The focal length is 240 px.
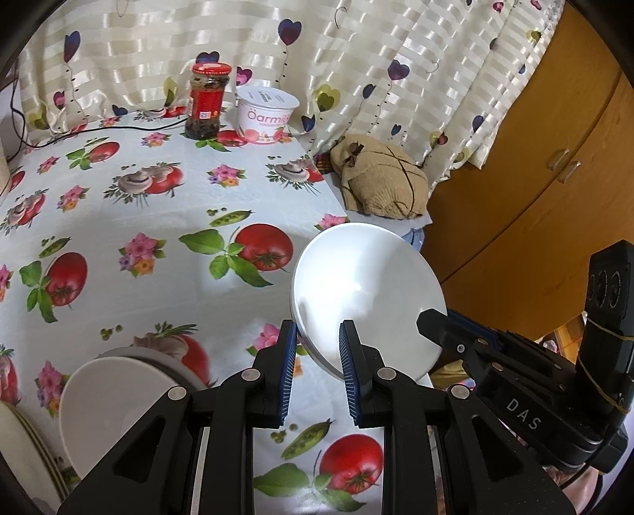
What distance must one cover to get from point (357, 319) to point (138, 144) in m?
0.434

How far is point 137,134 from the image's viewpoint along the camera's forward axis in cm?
30.9

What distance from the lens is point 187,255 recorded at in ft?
0.766

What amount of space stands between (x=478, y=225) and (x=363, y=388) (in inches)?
35.24

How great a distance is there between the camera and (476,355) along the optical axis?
0.335 ft

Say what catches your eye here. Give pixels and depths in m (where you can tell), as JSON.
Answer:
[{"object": "white bowl", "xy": [365, 293], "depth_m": 0.183}, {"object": "yogurt tub", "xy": [266, 115], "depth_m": 0.342}, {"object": "wooden cabinet", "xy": [555, 166]}, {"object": "flowered tablecloth", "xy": [159, 246], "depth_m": 0.225}, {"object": "red-lidded jar", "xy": [206, 103], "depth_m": 0.296}]

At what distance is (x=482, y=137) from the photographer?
58.3cm

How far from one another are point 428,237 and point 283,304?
2.856ft

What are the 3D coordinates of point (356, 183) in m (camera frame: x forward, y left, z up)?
(0.568, -0.102, 0.202)

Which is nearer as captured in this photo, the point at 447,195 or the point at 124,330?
the point at 124,330

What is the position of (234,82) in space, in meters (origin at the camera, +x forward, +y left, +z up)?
(0.386, 0.170, 0.387)

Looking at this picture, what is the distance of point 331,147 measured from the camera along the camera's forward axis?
632 millimetres

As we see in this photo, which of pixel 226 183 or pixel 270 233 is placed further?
pixel 226 183

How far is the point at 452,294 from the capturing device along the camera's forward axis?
0.880 metres

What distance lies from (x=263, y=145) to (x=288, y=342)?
0.398m

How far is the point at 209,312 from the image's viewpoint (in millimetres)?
211

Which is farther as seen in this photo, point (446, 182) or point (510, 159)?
point (446, 182)

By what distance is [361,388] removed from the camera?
7.3 cm
